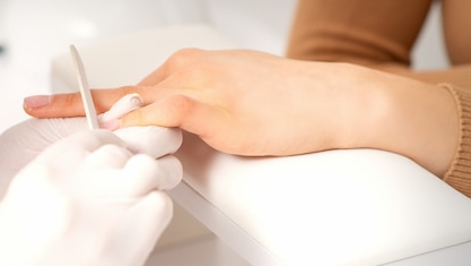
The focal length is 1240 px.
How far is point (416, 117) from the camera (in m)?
0.730
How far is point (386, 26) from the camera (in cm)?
95.1
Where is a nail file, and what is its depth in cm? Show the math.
Position in the image: (85, 89)
Edge pixels: (72, 45), (95, 128)
Apparent size = sqrt((95 - 72)^2 + (128 - 45)^2) = 86 px
Actual size ≈ 4.8 cm
Depth = focal length * actual size / apparent size = 1240 * 4.8 / 86 = 69.2 cm
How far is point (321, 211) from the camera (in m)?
0.664
